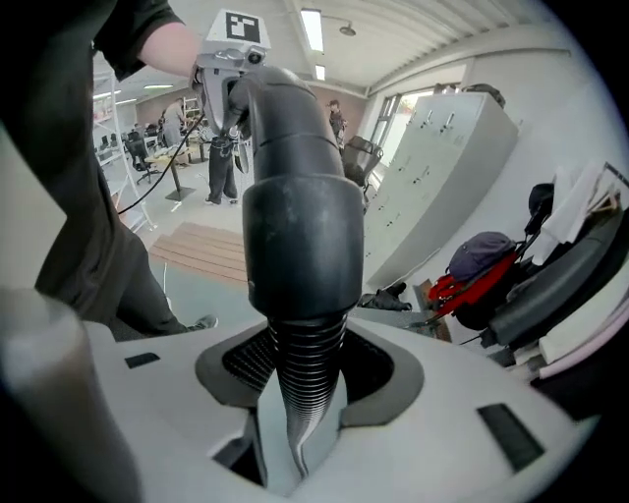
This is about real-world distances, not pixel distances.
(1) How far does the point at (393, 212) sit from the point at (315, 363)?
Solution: approximately 148.3 cm
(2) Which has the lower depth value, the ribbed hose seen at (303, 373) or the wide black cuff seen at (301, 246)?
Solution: the wide black cuff
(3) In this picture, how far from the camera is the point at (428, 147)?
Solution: approximately 83.5 cm
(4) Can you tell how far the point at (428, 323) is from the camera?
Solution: approximately 81.7 cm
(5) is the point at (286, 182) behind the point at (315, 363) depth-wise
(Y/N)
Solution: N
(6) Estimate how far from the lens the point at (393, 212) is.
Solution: approximately 127.5 cm
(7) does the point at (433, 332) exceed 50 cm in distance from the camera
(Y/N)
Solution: Y
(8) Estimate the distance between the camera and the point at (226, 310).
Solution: approximately 82.1 cm
